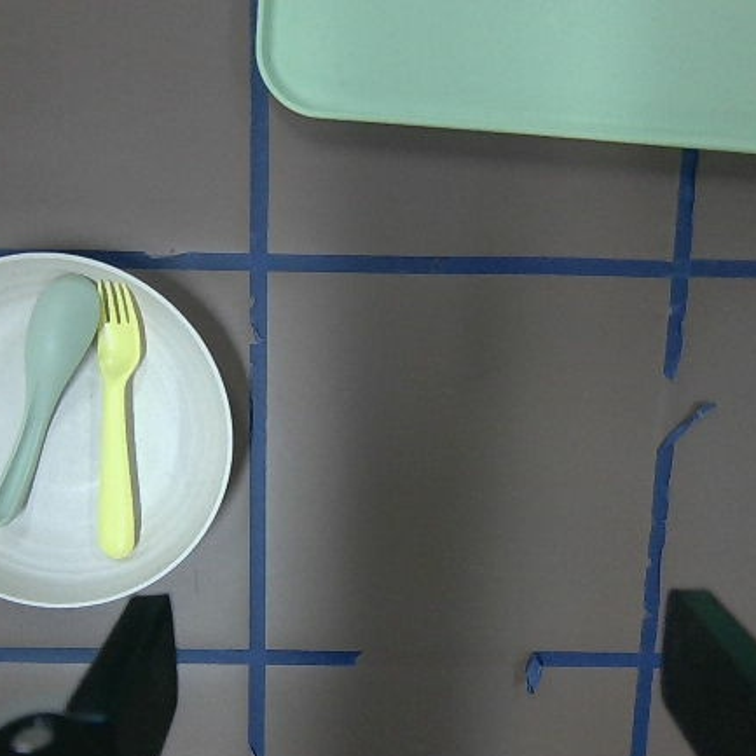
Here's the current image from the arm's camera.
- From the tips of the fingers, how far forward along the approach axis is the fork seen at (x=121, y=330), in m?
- 0.302 m.
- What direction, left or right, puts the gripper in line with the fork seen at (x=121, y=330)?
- Left.
